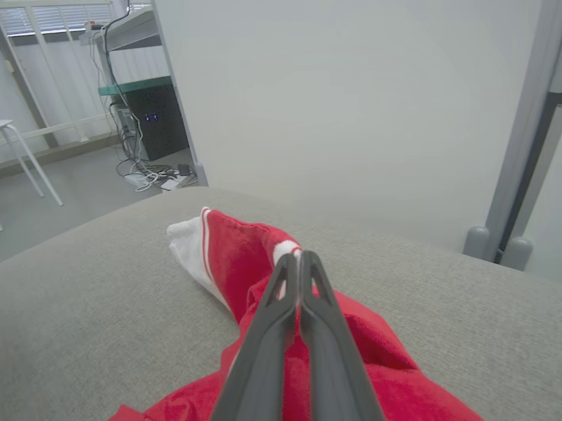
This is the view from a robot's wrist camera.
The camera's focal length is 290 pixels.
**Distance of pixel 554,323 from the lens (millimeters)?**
209mm

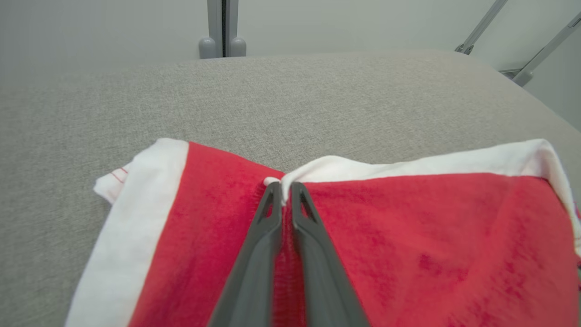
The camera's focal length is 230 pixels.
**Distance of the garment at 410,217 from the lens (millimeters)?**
128mm

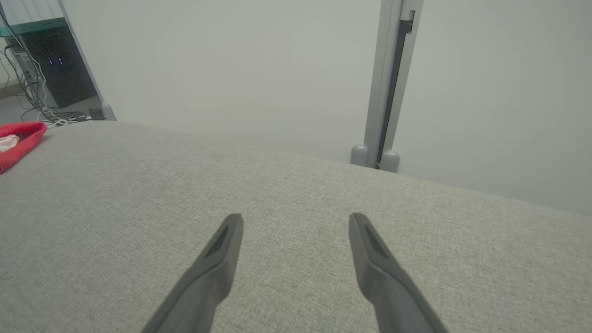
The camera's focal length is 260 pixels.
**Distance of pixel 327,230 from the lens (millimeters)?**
209mm

